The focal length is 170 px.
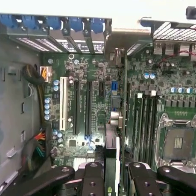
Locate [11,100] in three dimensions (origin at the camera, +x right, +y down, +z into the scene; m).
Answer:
(-0.099, 0.004, 0.196)

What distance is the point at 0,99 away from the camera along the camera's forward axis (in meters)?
0.174

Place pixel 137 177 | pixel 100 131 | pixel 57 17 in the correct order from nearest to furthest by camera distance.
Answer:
pixel 137 177, pixel 57 17, pixel 100 131

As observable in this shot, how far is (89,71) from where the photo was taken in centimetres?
27.5

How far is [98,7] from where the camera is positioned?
121mm

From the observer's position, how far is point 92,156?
28.8 cm

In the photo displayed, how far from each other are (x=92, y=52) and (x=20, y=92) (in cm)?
11.8

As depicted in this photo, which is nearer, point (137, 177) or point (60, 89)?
point (137, 177)

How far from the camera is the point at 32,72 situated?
0.224 m

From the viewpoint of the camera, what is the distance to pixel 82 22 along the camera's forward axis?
0.509 feet

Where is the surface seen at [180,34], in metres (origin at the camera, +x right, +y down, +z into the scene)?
(0.103, -0.079, 0.204)

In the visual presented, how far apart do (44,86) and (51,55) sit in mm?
52

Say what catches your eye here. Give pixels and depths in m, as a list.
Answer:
- gpu (111,157): 0.124 m
- green motherboard (95,93): 0.279 m

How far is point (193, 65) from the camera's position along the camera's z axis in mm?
269

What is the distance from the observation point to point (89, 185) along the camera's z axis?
8.2cm

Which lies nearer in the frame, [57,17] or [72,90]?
[57,17]

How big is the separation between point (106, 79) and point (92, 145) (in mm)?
115

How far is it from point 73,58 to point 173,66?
162mm
